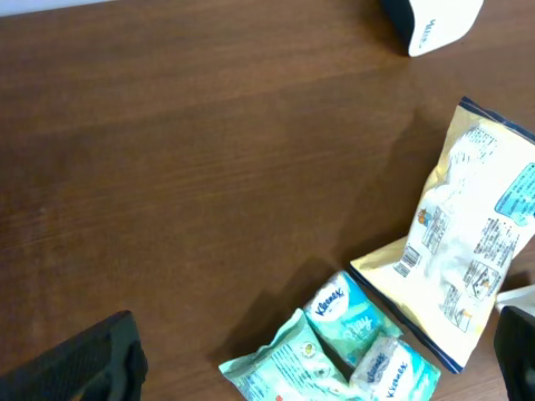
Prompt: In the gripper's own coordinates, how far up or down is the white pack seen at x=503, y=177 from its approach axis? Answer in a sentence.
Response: The TCP, moving up or down in the tool frame to center on the white pack seen at x=503, y=177, needs to go 5.6 centimetres down.

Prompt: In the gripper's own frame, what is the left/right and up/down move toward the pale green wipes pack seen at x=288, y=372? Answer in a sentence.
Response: The sideways and vertical offset from the gripper's axis to the pale green wipes pack seen at x=288, y=372 is 2.5 centimetres to the left and 17.7 centimetres down.

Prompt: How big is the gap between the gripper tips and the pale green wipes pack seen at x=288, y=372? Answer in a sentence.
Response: The distance from the fingertips to the pale green wipes pack seen at x=288, y=372 is 22.0 centimetres.

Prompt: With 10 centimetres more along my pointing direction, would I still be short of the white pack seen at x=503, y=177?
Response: Yes

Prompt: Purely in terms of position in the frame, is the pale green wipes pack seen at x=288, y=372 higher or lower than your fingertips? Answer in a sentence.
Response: The pale green wipes pack seen at x=288, y=372 is lower in the frame.

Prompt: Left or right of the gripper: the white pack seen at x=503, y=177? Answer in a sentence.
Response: The lateral correction needed for the white pack seen at x=503, y=177 is to the right.

